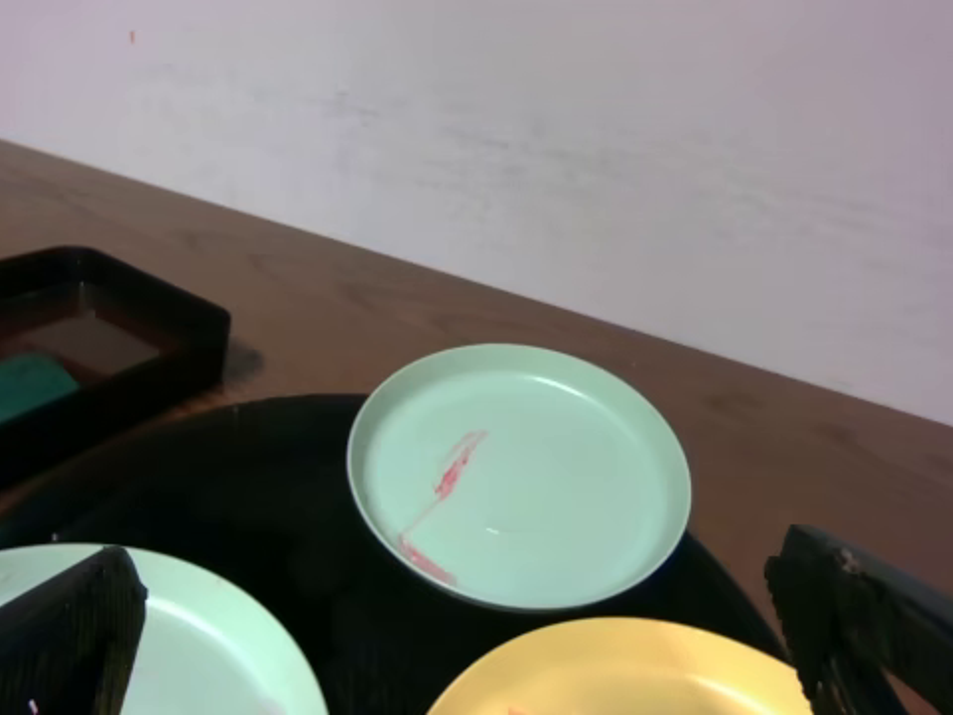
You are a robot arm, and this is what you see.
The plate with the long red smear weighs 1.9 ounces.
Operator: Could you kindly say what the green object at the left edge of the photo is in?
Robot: The green object is in the black open-topped tray.
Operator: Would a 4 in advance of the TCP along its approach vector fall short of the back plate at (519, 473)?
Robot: Yes
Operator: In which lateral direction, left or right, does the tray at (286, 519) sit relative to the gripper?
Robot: Left
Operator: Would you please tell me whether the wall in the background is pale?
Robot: Yes, it is.
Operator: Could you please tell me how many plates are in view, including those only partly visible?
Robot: Three plates
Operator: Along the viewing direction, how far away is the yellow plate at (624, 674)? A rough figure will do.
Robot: 11 in
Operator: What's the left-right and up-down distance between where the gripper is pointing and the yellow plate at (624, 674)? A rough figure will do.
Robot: Right: 3 in / down: 6 in
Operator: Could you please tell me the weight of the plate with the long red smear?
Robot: 1.9 ounces
